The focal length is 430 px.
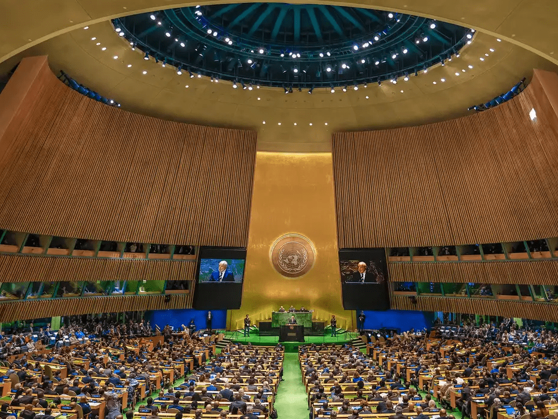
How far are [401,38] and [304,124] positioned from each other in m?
6.31

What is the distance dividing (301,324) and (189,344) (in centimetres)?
585

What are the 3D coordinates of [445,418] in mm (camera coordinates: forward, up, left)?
(7435, -3615, -2886)

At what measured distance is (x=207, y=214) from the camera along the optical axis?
1971 centimetres

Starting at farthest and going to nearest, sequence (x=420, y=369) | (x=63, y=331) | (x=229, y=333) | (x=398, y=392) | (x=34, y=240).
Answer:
(x=229, y=333) → (x=63, y=331) → (x=34, y=240) → (x=420, y=369) → (x=398, y=392)

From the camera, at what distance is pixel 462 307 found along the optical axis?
18.3m

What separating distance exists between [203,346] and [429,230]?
1099cm

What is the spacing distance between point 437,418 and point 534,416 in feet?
5.16

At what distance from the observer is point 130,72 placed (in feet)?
53.9

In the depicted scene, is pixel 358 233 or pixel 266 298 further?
pixel 266 298

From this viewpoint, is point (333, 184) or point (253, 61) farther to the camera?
point (333, 184)

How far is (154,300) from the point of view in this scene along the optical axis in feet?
62.4

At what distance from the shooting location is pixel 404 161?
19527 millimetres

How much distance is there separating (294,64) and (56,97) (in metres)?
9.52

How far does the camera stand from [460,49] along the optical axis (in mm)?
15003

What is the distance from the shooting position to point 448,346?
17042 mm

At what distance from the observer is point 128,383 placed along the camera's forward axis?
1070cm

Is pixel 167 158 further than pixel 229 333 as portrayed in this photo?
No

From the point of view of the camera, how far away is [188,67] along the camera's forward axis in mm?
16862

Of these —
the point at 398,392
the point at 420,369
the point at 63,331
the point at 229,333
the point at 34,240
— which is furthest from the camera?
the point at 229,333

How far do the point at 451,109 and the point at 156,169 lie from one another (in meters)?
13.0

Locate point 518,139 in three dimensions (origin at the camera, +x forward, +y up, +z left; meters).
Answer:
(15.49, 2.51, -8.64)

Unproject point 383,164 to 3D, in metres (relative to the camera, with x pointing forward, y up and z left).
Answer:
(19.97, 2.07, -4.83)
